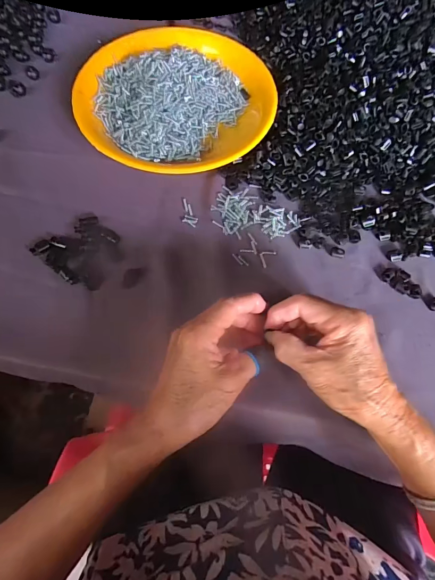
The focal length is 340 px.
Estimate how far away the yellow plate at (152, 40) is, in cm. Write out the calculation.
Edge pixels: (71, 100), (277, 100)
Actual span ~ 26.1 cm
Span in the image = 277 - 71 = 206 px
Distance = focal length * actual span / span in the image = 340 * 26.1 / 206 = 43.1 cm
